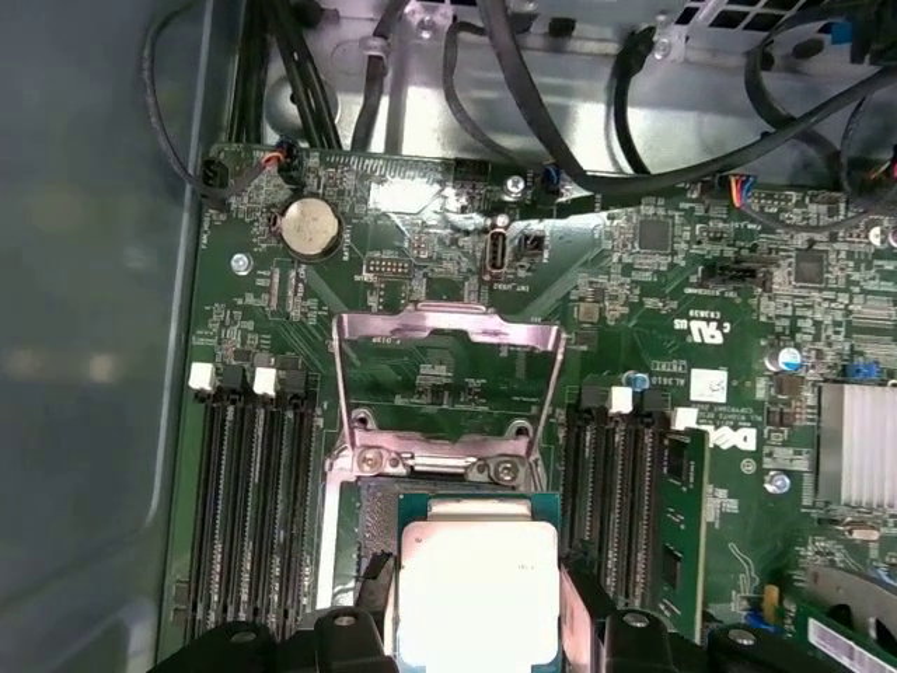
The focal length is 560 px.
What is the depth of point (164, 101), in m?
0.168
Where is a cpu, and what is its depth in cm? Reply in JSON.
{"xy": [475, 590], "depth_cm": 14.8}
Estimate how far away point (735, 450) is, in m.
0.197
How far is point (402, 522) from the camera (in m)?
0.152
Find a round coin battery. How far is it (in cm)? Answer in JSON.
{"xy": [310, 226], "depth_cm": 19.2}
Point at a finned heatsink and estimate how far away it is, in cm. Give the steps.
Location: (858, 442)
Endpoints: (855, 505), (860, 385)
Size in the image = sqrt((860 - 855)^2 + (505 - 385)^2) = 120 px
True size ≈ 4.1 cm
Distance = focal length * true size / size in the image = 560 * 4.1 / 120 = 19.1 cm
